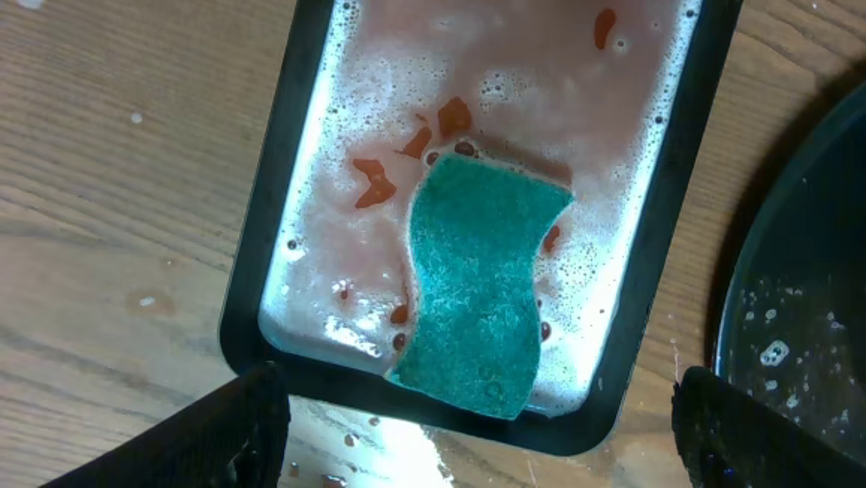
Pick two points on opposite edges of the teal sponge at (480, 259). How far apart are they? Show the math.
True size ≈ 11.5 cm
Endpoints: (450, 402), (500, 165)
Apparent size = √((500 − 450)² + (402 − 165)²) = 242 px
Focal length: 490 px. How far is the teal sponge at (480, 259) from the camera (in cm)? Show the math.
Depth = focal length × true size / apparent size = 490 × 11.5 / 242 = 23.3 cm
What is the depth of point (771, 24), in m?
0.26
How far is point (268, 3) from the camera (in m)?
0.24
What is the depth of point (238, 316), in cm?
22.4
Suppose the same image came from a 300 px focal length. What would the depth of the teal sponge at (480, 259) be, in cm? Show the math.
Depth = focal length × true size / apparent size = 300 × 11.5 / 242 = 14.3 cm
